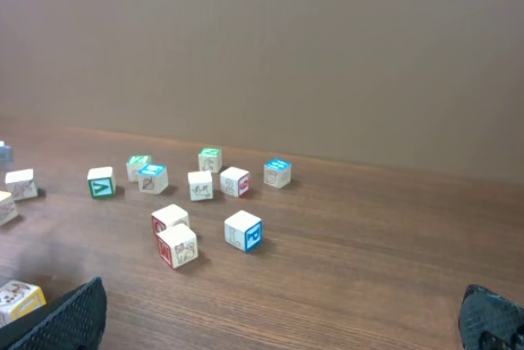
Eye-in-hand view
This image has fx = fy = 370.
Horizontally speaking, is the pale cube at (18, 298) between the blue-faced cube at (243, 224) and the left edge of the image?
Yes.
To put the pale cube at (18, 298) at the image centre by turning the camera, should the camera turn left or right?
Left.
